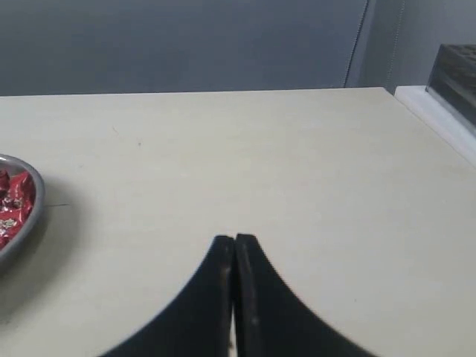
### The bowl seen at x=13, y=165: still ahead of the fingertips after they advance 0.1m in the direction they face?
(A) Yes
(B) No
A

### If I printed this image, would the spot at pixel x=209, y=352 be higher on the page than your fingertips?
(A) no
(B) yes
A

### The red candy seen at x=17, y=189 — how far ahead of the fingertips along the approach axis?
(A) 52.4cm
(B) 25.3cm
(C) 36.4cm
B

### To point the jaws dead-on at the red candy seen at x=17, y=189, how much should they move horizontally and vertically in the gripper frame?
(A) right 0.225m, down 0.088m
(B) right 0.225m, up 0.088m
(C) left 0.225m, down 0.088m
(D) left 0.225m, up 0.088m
C

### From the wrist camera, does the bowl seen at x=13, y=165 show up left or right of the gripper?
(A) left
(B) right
A

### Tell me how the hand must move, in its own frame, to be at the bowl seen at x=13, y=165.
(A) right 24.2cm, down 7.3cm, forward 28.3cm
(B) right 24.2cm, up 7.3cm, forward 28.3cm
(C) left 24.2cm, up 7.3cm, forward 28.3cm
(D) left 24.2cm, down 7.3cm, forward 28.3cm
D

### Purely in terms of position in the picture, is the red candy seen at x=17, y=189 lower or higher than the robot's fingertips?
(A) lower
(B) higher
B

